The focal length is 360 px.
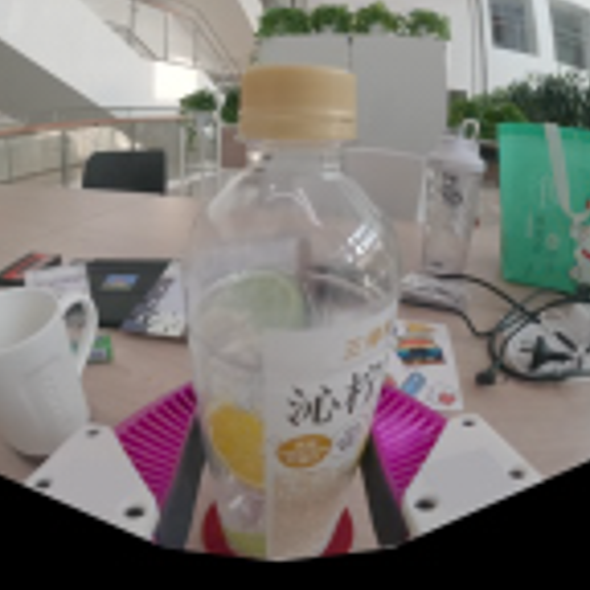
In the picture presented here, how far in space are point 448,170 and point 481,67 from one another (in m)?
7.128

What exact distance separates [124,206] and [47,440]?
0.825m

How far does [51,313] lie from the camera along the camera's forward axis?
205 mm

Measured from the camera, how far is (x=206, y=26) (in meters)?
4.912

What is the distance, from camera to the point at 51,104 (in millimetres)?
3167

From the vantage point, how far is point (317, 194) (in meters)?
0.082

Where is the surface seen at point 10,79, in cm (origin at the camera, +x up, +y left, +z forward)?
(225.3, 323.8, 246.5)

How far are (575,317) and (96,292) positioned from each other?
64.3cm

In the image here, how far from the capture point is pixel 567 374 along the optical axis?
28.0cm

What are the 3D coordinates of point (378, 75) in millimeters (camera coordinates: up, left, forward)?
(1666, -681, 2352)

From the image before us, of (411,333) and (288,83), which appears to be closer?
(288,83)

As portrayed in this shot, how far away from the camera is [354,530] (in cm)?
18.2

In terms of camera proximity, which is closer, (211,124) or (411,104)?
(411,104)

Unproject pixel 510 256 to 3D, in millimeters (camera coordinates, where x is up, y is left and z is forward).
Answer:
(48, -346, 498)

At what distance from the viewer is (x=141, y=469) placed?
0.086 metres

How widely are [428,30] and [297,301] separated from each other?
319.6 cm

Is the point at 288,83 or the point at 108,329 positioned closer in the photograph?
the point at 288,83

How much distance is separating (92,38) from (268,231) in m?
4.979

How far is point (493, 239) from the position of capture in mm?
711

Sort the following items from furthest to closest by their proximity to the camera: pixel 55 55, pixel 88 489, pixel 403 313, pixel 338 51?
pixel 55 55 → pixel 338 51 → pixel 403 313 → pixel 88 489

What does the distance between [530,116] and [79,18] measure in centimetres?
588.1

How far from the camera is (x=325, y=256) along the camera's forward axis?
0.259ft

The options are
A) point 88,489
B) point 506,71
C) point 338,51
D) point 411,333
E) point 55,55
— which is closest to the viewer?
point 88,489
